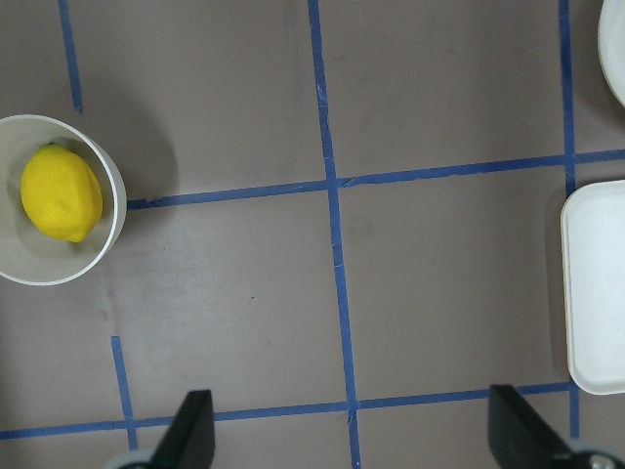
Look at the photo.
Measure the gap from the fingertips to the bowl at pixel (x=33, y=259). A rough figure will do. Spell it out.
Forty centimetres
